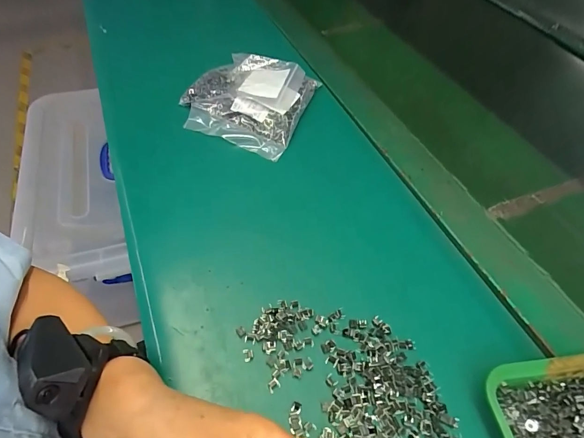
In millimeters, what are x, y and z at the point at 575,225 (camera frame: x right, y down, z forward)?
(375, 8, 521)

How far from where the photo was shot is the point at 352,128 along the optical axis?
45.5cm

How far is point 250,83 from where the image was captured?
1.456ft

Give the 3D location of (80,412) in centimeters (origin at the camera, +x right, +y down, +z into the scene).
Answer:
(-13.2, 12.1, 21.4)

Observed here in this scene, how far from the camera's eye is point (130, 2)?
689 mm

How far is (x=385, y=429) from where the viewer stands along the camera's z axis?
261mm

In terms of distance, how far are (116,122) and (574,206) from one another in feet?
3.614

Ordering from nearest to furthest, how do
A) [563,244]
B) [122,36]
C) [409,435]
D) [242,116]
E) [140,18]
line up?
[409,435] → [242,116] → [563,244] → [140,18] → [122,36]

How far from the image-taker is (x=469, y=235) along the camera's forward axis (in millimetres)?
379

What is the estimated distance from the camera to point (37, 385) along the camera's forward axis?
0.589ft

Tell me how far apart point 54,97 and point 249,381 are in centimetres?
103.9

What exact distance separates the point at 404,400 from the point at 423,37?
0.907 metres

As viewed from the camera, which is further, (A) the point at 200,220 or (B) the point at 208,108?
(A) the point at 200,220

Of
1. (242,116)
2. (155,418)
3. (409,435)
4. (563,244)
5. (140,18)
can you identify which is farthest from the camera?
(140,18)

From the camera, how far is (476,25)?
0.893 meters

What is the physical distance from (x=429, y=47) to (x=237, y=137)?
28.47 inches

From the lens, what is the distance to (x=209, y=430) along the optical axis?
0.632 ft

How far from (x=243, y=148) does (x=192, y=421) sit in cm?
31.0

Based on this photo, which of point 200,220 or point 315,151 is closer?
point 315,151

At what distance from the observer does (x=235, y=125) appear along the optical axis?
1.431 feet

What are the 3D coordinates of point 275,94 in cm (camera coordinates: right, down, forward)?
(-2.2, -15.1, 43.6)

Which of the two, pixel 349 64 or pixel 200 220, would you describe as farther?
pixel 349 64

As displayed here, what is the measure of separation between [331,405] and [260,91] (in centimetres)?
34.4
